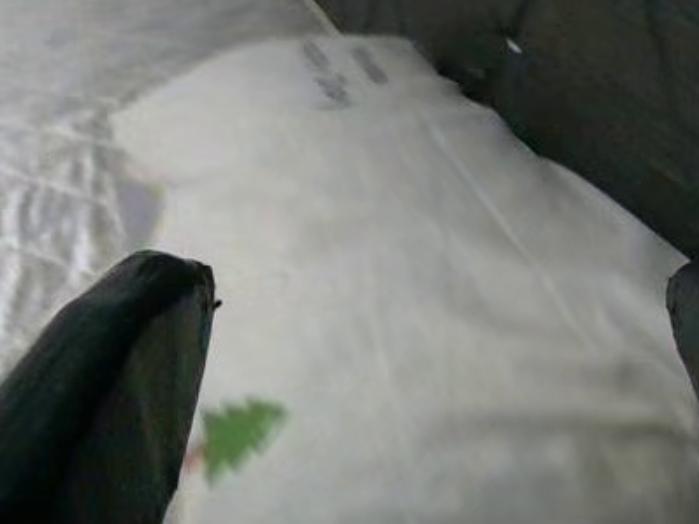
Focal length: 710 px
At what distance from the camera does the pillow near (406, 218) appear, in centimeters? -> 39.6 cm
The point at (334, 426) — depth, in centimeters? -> 33.0 cm
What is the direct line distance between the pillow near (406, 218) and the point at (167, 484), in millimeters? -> 316 mm
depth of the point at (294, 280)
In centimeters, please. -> 38.7 cm
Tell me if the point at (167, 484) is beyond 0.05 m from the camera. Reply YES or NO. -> YES
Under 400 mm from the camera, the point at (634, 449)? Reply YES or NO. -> YES
